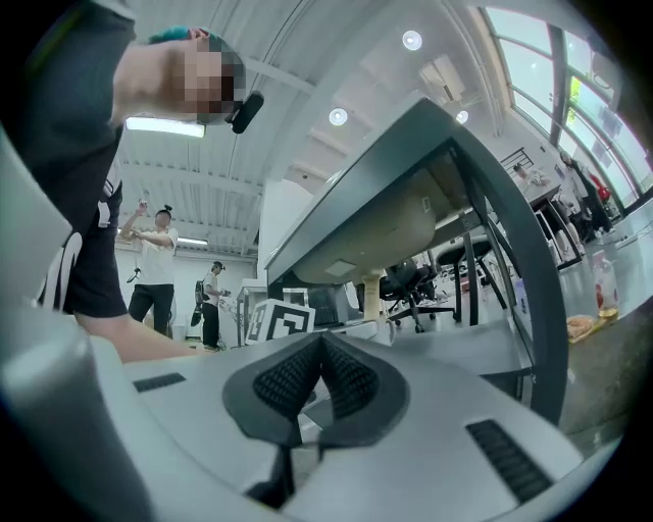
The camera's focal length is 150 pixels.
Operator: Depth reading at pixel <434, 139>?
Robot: 12.1 cm
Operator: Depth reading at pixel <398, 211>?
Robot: 25.1 cm
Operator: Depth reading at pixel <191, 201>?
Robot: 248.4 cm
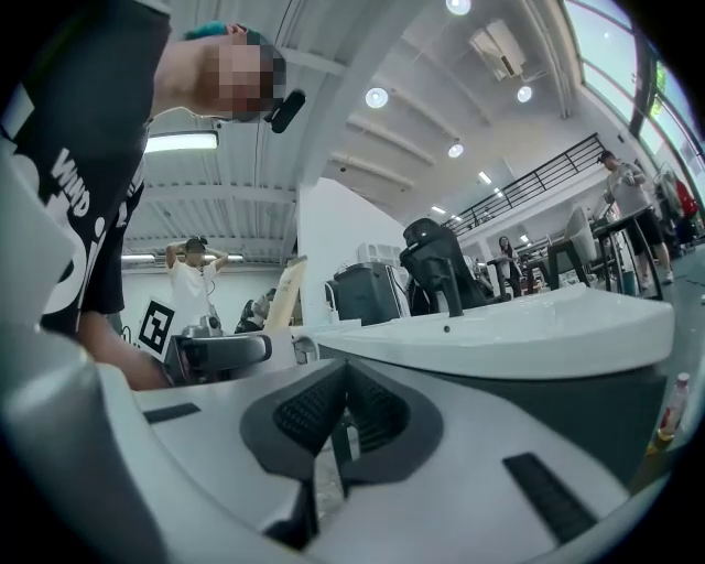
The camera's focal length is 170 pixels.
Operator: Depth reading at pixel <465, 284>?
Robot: 91.8 cm
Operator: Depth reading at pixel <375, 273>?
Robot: 157.7 cm
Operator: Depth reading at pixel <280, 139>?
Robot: 151.3 cm
